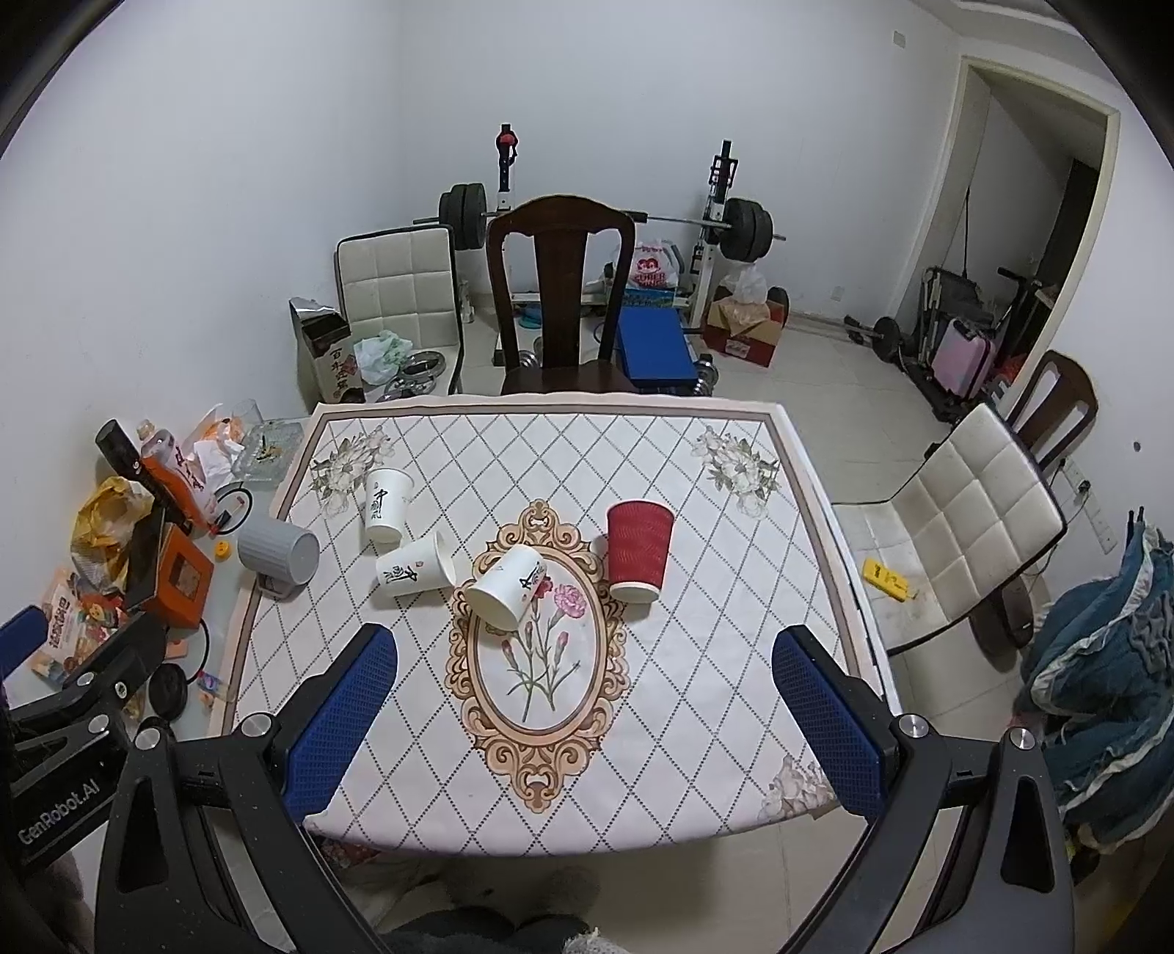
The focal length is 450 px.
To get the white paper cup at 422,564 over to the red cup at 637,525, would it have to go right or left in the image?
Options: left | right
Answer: right
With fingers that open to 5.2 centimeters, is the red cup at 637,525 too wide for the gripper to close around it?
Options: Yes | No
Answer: Yes
